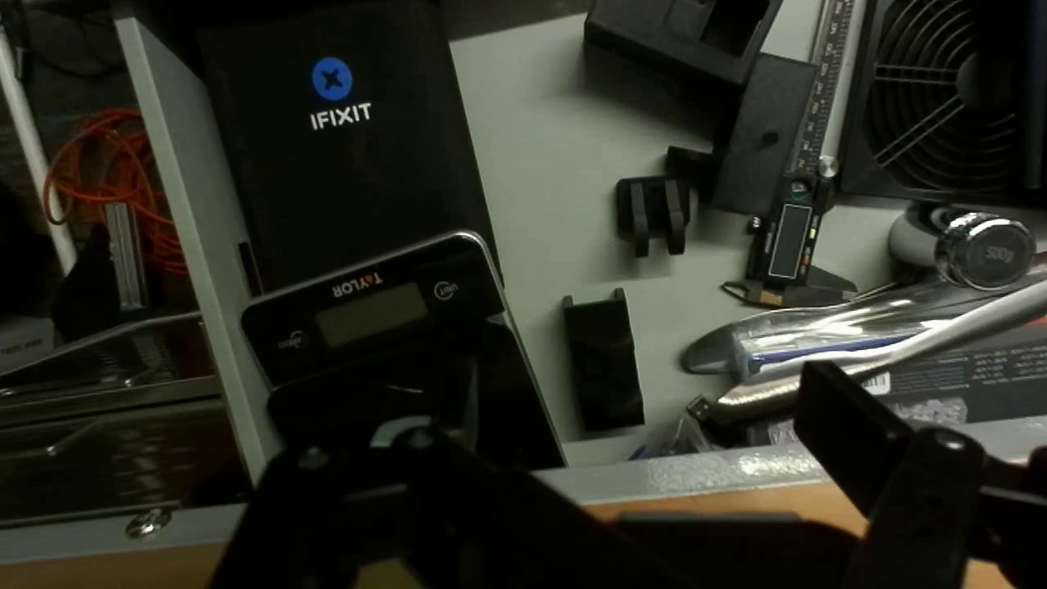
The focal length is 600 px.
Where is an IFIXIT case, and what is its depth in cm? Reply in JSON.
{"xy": [343, 163], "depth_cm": 32.8}
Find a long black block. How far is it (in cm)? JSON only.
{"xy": [604, 364], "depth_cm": 35.2}
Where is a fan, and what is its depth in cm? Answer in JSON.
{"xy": [941, 90], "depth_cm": 30.9}
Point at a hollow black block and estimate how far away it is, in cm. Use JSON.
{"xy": [687, 37], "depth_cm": 28.7}
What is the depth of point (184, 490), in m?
0.36
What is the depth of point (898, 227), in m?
0.33
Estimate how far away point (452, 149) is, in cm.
32.5
